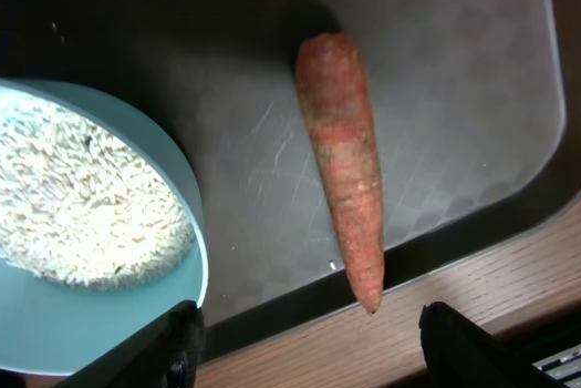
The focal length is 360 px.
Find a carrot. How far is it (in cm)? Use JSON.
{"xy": [332, 74], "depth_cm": 11.8}
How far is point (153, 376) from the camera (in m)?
0.070
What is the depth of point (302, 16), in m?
0.131
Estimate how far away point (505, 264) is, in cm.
20.0
